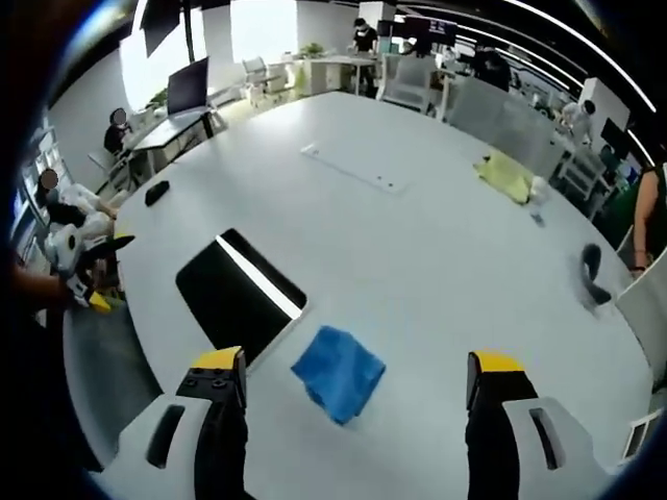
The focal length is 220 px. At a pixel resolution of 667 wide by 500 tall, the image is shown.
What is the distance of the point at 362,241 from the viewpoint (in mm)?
382

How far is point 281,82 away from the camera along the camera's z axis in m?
3.403

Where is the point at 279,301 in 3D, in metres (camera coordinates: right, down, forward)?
(-0.098, 0.068, 0.308)

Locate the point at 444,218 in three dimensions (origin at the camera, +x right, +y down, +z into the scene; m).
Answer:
(0.205, -0.077, 0.425)

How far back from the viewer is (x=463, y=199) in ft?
1.533

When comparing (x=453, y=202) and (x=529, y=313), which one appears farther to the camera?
(x=453, y=202)

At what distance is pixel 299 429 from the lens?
21.0 cm

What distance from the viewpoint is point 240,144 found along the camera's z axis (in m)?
0.608

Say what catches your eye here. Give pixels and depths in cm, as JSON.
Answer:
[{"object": "crumpled blue cleaning cloth", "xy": [339, 372], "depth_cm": 24.0}]

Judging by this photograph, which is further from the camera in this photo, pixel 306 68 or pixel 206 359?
pixel 306 68

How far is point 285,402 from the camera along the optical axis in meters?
0.231

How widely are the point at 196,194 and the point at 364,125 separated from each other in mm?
588

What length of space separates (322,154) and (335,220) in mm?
253

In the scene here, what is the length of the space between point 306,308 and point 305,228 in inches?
6.06

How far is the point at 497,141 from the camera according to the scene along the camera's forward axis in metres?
0.709

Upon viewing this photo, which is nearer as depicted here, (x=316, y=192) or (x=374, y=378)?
(x=374, y=378)

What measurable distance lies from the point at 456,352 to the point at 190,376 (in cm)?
32.1

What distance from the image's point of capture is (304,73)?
119.85 inches
